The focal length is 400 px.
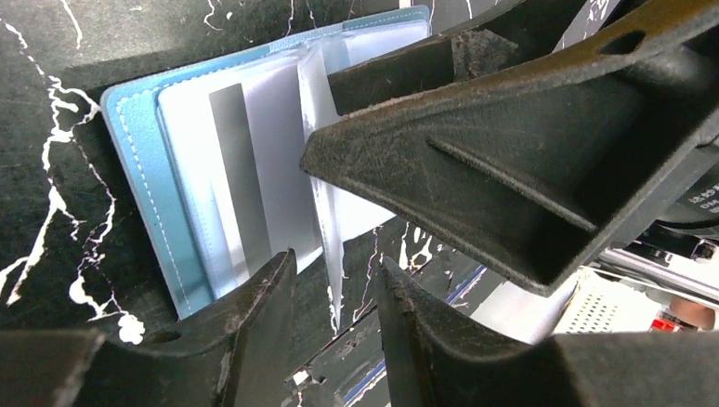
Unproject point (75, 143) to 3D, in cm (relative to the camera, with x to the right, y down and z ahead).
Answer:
(-8.1, -1.7, 11.0)

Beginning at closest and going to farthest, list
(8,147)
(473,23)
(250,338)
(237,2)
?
(250,338)
(8,147)
(237,2)
(473,23)

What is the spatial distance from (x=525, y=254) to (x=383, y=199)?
0.147 ft

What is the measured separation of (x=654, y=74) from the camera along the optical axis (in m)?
0.091

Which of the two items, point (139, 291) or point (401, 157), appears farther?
point (139, 291)

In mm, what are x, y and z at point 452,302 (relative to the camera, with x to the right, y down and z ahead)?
(85, 90, 369)

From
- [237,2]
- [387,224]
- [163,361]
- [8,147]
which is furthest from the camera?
[387,224]

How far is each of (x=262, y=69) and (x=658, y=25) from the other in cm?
10.7

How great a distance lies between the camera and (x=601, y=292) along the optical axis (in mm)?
869

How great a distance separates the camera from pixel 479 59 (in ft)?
0.514

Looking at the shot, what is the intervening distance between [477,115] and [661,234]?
0.372 m

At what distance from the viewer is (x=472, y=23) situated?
0.155 m

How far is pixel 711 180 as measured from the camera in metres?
0.124

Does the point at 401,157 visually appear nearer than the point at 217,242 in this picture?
Yes

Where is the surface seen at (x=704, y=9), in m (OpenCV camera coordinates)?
(0.068, -0.038, 0.083)

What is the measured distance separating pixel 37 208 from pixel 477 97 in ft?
0.405

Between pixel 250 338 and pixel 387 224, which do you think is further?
pixel 387 224

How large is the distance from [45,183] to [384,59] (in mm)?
120

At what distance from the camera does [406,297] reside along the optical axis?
9.7 cm

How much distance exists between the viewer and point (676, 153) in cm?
9.4

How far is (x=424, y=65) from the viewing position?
0.157 meters

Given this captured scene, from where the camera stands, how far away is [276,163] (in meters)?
0.153
